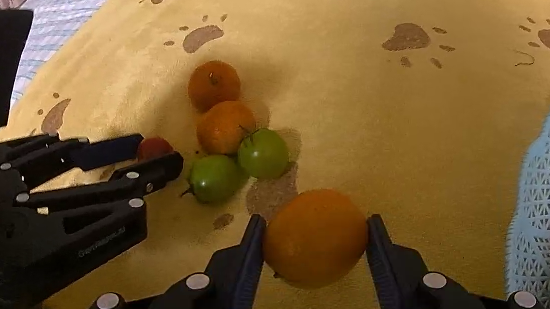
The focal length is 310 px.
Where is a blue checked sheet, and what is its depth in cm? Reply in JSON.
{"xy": [66, 1], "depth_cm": 41.1}
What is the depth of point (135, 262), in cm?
15.2
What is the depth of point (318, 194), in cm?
11.5
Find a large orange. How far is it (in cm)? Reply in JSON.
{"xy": [315, 239], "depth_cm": 10.1}
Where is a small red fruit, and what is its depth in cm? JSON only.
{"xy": [156, 146], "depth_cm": 18.4}
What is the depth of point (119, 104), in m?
0.225
